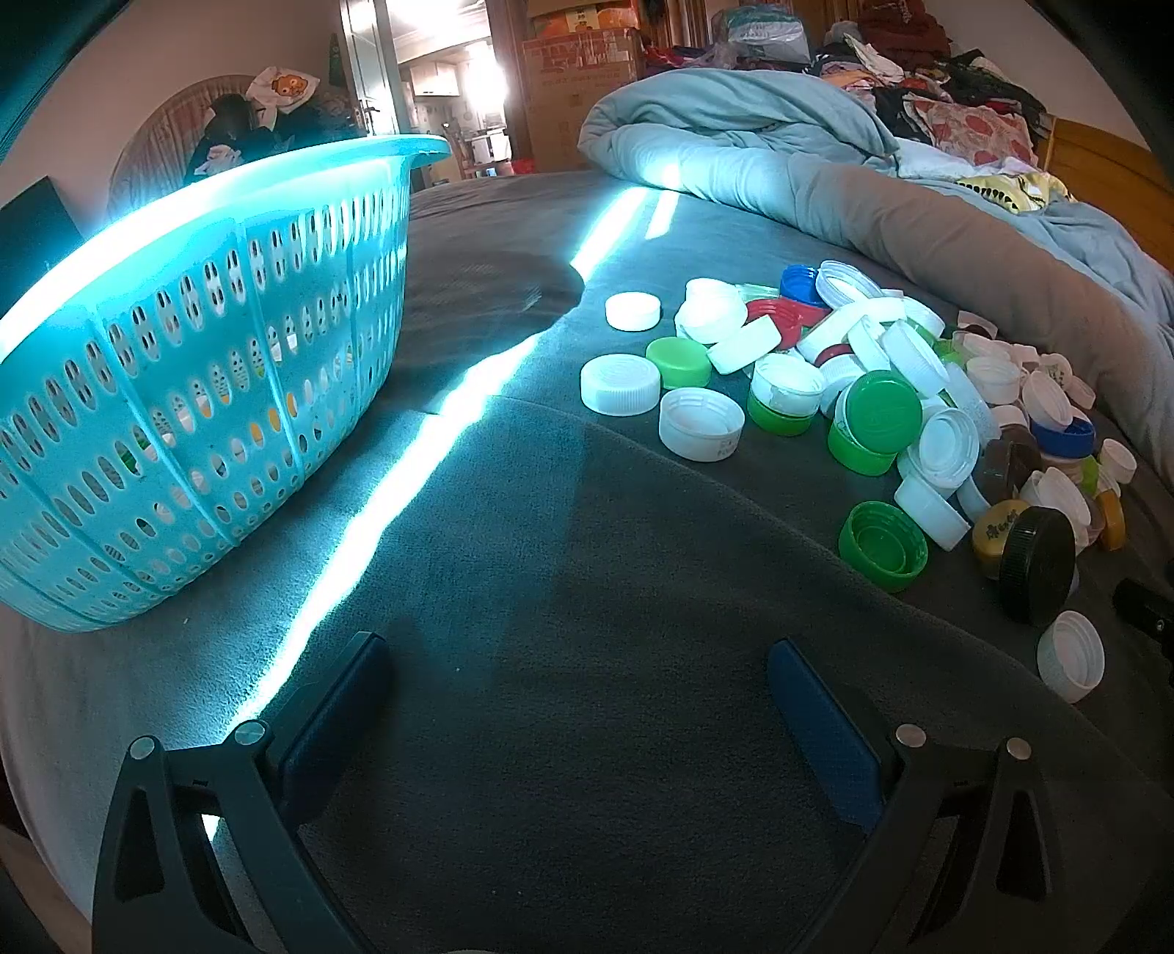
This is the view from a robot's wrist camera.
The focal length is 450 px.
Which way must the white cap at (617,385) move to reach the light blue perforated basket at (197,419), left or right?
A. left
B. right
A
Does the white cap at (617,385) span more than 0.06 metres in width?
A. No
B. Yes
A
If the robot picked up the green cap at (682,362), which horizontal direction would it need to carry it to reach the light blue perforated basket at (197,419)?
A. right
B. left
B
